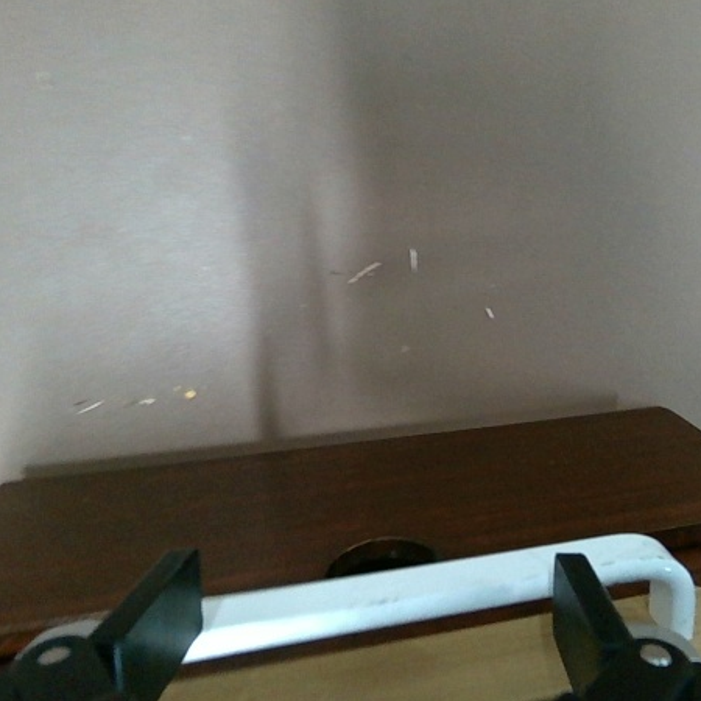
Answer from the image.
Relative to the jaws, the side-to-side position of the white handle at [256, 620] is 3 centimeters to the left.
